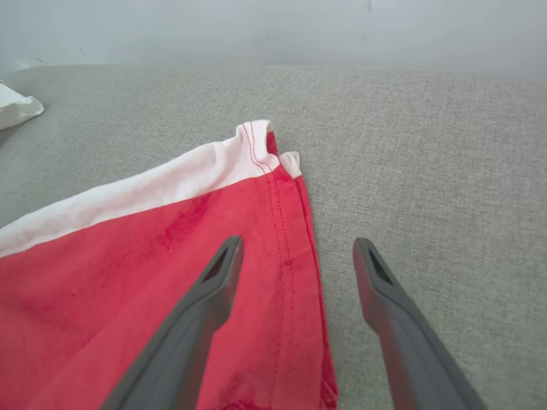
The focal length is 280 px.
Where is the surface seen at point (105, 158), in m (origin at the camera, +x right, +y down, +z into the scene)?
(-0.135, -0.038, 0.237)

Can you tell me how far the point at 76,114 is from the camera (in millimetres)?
289

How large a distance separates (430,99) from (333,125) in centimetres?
6.6

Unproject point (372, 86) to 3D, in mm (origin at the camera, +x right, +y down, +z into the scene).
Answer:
(71, -85, 195)

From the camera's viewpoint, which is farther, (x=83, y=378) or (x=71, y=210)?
(x=71, y=210)

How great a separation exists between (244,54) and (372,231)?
0.505 metres

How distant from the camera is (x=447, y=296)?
4.70 inches

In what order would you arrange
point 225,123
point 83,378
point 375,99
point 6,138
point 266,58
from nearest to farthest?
point 83,378, point 375,99, point 225,123, point 6,138, point 266,58

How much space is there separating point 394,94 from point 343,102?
0.035m

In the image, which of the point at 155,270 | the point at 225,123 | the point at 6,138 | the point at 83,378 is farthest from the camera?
the point at 6,138

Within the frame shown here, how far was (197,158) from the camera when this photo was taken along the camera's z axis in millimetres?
178

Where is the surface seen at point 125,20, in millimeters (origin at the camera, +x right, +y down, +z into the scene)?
(-303, -379, 589)

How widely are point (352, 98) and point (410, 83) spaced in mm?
42

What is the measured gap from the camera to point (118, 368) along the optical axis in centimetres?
13.0

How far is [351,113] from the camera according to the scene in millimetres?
188

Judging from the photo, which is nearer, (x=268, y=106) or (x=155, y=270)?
(x=155, y=270)

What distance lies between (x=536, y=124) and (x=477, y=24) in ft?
0.849

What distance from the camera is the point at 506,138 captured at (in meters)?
0.146

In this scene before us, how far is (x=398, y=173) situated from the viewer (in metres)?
0.154

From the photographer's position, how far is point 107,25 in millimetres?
634

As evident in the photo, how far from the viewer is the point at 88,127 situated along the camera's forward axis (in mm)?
268

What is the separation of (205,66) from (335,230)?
21.7 cm

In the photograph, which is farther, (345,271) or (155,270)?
(155,270)
